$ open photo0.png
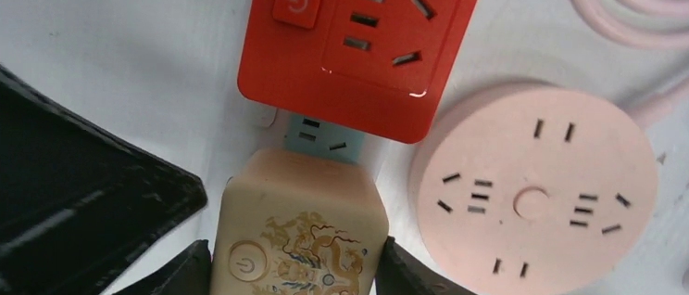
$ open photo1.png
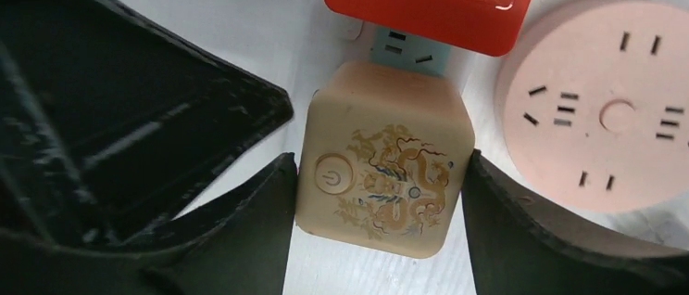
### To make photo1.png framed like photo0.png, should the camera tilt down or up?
up

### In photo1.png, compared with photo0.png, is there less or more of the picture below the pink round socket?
more

